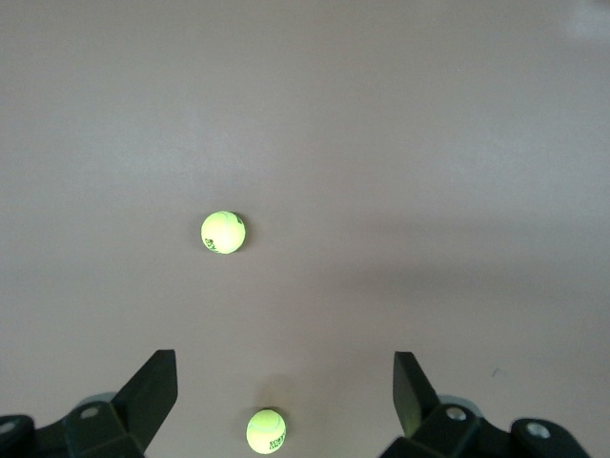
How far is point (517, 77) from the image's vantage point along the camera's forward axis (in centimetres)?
59.9

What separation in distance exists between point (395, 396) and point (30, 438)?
0.133 metres

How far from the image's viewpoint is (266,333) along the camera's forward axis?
64.6cm

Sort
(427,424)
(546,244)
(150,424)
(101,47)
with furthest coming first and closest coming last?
(546,244), (101,47), (150,424), (427,424)

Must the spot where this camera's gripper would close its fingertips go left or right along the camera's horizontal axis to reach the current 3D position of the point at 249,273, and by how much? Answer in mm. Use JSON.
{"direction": "left", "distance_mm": 90}

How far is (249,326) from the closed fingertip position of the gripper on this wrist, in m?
0.499

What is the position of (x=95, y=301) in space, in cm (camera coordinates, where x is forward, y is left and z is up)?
(63.2, 36.6, -11.9)

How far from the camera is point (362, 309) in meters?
0.643

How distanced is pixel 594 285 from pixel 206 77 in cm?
75.4

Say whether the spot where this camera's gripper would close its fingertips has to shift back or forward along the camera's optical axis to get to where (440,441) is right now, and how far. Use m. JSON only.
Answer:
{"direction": "back", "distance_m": 0.072}

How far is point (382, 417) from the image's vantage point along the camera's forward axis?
0.672 m

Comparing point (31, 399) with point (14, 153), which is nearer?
point (14, 153)

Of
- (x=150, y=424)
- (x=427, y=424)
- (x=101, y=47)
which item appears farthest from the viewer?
(x=101, y=47)

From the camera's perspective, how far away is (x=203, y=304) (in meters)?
0.637

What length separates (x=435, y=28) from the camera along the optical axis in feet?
1.925

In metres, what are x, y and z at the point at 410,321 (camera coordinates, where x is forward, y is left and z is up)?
(0.647, -0.180, -0.154)

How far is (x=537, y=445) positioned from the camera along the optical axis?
0.297ft

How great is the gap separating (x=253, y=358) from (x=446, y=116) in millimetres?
527

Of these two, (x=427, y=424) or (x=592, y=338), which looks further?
(x=592, y=338)

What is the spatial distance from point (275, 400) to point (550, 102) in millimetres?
694

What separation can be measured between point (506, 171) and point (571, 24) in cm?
25.0

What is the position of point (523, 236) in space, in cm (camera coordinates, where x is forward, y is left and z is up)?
(63.3, -37.2, -0.5)

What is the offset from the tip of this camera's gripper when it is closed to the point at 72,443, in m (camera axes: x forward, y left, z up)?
(-0.068, 0.051, 0.007)

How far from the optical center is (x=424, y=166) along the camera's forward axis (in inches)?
24.17

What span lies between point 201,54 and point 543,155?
1.928 ft

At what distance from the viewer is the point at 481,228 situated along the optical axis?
2.066ft

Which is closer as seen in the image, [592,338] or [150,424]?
[150,424]
